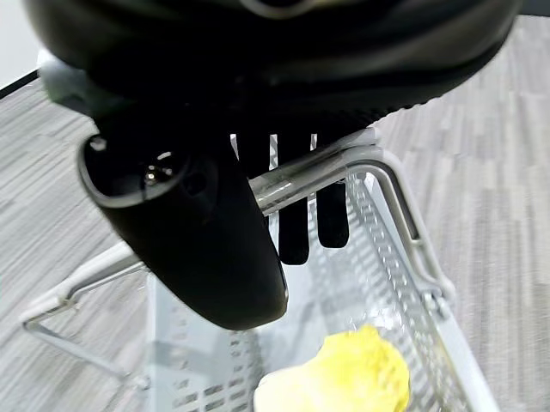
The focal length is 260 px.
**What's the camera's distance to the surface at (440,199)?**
78.3 cm

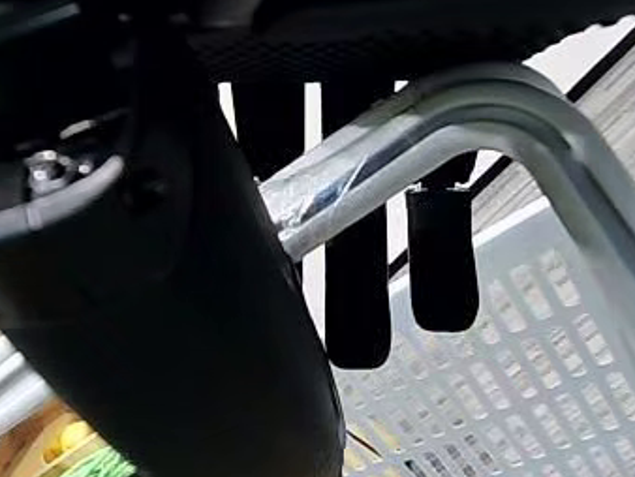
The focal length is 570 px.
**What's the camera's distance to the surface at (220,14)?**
6.2 cm

